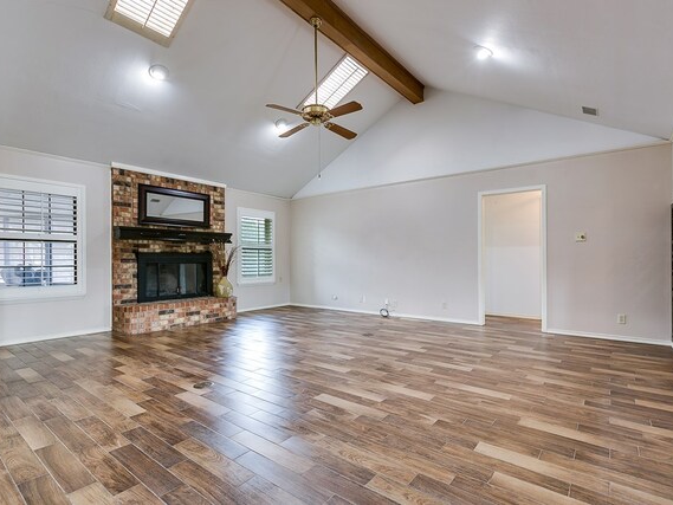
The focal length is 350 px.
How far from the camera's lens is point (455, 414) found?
2.55 metres

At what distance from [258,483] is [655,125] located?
17.8 ft

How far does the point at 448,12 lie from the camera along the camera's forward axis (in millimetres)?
3336

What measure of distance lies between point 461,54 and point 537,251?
3897 millimetres

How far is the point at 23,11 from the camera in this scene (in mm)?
3470

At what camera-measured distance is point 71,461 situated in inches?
80.9

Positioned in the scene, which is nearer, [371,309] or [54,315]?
[54,315]

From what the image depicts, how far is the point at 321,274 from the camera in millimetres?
8014

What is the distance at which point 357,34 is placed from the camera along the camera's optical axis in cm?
465

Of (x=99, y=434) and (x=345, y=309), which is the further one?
(x=345, y=309)

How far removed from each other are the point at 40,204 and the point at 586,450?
6.64 metres

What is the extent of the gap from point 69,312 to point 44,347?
0.75 meters

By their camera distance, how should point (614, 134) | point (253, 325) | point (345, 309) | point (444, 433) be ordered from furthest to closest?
point (345, 309), point (253, 325), point (614, 134), point (444, 433)

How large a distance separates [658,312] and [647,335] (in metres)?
0.32

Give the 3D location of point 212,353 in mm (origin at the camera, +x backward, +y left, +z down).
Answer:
(-4354, 1500, 1218)

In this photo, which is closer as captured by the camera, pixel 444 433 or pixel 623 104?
pixel 444 433

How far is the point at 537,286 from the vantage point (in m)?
6.35

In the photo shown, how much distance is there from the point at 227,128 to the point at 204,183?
4.90ft

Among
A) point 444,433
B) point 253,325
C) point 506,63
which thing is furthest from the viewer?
point 253,325

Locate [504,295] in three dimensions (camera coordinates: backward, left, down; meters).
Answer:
(-6.77, -3.27, 0.83)

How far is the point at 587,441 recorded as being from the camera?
7.03 ft

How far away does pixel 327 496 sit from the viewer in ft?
5.62

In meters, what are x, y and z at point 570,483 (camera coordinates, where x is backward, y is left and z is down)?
(-1.75, -1.18, 1.17)
